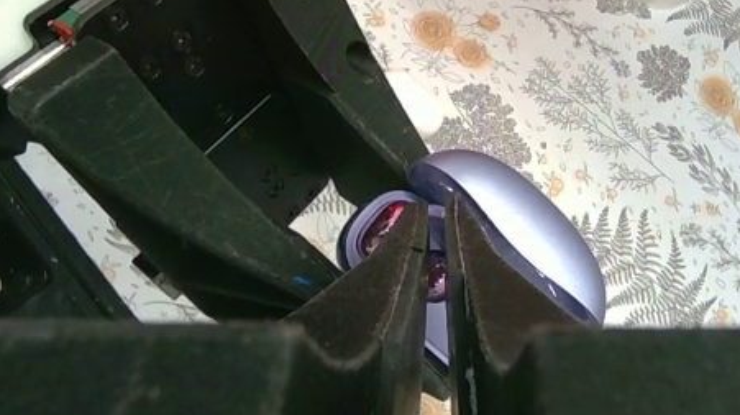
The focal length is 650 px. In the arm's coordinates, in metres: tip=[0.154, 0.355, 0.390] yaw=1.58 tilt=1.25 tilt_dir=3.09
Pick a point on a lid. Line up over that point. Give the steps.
Lid: at (548, 250)
Spot straight below the gripper: (350, 333)
Offset right in the picture ≈ 0.027 m
Offset up in the picture ≈ -0.006 m (as if seen from straight overhead; perspective puts the point's pixel above the landing spot)
Picture right, in the arm's axes = (cos(yaw), sin(yaw)) = (cos(1.58), sin(1.58)) = (-0.009, 1.000)
Picture up, in the arm's axes = (-sin(yaw), cos(yaw)) = (-1.000, -0.009)
Move = offset right × picture right + offset up × picture up = 0.027 × (-0.009, 1.000) + (-0.006) × (-1.000, -0.009) = (0.006, 0.027) m
New position = tip + move = (0.154, 0.355) + (0.006, 0.027) = (0.160, 0.382) m
Distance to move = √(0.006² + 0.027²) = 0.028 m
Lined up to begin with (within 0.02 m)? 0.028 ≥ 0.02, so no
